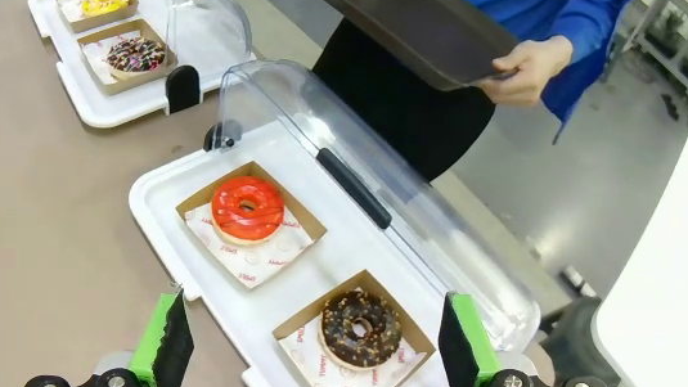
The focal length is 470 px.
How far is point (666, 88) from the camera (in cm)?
330.7
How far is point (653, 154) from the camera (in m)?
2.562
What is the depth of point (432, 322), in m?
0.543
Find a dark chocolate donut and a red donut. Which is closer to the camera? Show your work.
Dark chocolate donut: at (354, 307), depth ≈ 50.9 cm
Red donut: at (246, 205), depth ≈ 57.0 cm
Depths: 50.9 < 57.0
Closer: dark chocolate donut
